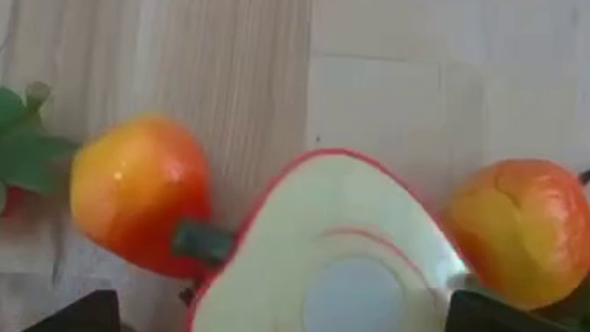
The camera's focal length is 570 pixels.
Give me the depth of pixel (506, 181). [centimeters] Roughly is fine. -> 12 centimeters.
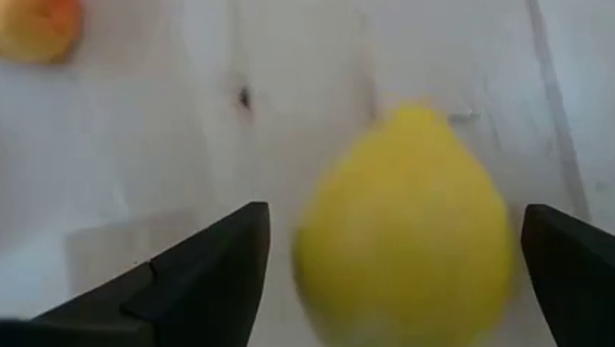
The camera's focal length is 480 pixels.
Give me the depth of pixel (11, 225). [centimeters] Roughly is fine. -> 14 centimeters.
